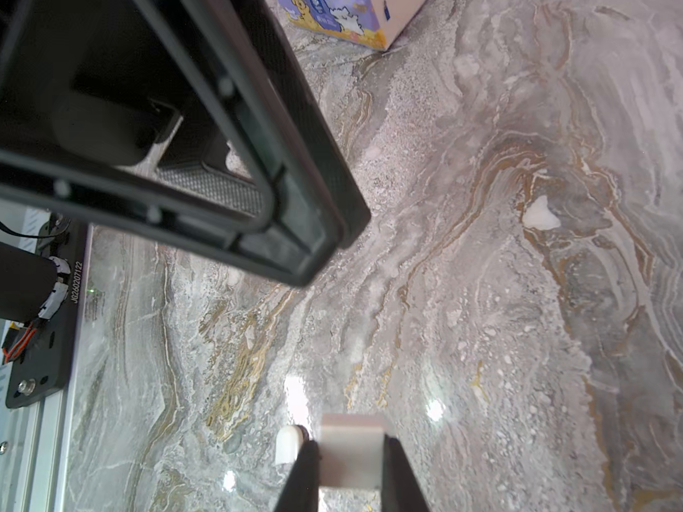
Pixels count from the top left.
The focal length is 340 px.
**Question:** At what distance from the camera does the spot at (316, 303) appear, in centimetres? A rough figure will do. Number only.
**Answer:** 24

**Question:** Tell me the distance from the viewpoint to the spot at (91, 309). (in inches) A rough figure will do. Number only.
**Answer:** 13

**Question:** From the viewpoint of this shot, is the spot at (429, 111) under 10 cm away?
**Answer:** No.

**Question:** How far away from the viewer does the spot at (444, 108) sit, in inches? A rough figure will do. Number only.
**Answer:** 10

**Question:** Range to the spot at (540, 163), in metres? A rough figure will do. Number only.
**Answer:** 0.21

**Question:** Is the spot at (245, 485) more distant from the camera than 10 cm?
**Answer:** Yes.

